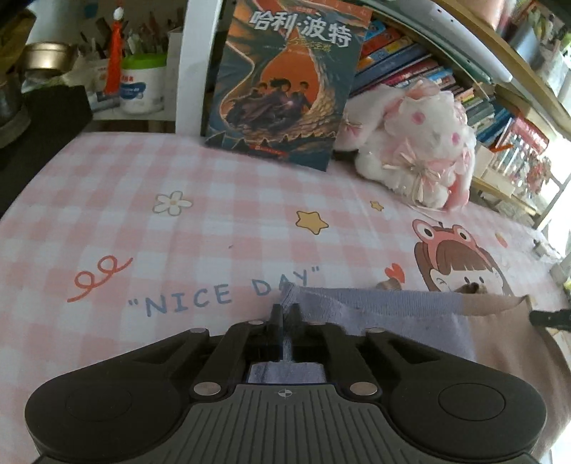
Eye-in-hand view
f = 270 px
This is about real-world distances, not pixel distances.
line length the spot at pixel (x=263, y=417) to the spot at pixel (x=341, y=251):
8.3 inches
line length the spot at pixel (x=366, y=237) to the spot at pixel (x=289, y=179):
4.5 inches
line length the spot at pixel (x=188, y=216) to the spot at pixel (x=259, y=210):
2.8 inches
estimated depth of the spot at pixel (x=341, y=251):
9.9 inches
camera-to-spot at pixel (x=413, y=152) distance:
12.4 inches
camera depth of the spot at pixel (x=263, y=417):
2.0 inches
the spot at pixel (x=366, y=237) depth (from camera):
10.9 inches
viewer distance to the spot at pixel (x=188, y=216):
9.2 inches
